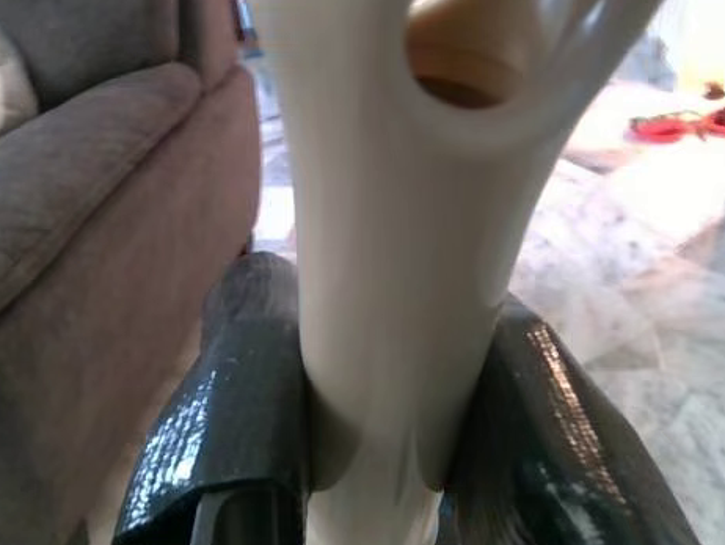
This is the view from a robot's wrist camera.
Question: Point (313, 269): more than 40 millimetres from the lens or not? (Y/N)
Answer: Y

Question: Compute the depth of point (416, 401) in camera coordinates. (in mm) Leave out the unit.
Answer: 70

Question: Estimate how far from the lens point (72, 160) is. (in mm) Leave out the unit.
Answer: 792

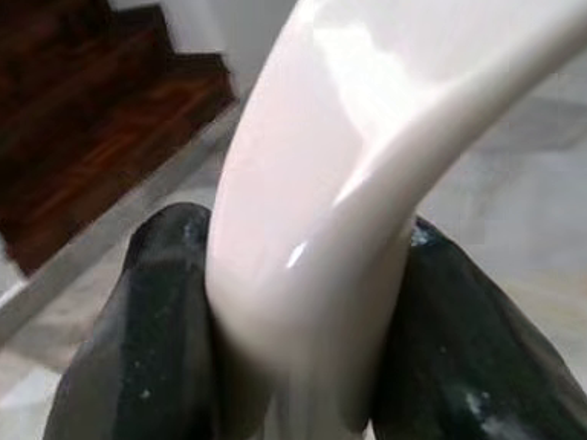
Question: Point (332, 373): more than 32 millimetres from the lens or not? (Y/N)
Answer: Y

Question: Compute the depth of point (285, 434) in camera coordinates. (in mm) Leave out the unit.
Answer: 72

Question: Estimate how far from the lens point (389, 301) is. (in mm) Leave out the unit.
Answer: 65

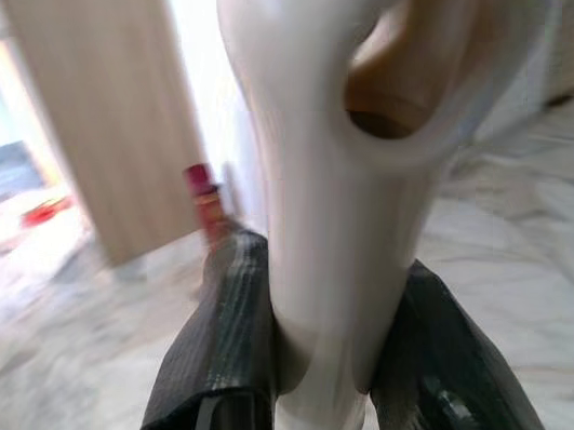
Question: Point (317, 414): more than 100 millimetres from the lens or not? (Y/N)
Answer: N

Question: Compute the depth of point (283, 405) in camera coordinates. (in mm) Leave out the unit.
Answer: 86

Question: Estimate how far from the lens point (337, 427) is. (in mm) Leave out the unit.
Answer: 91

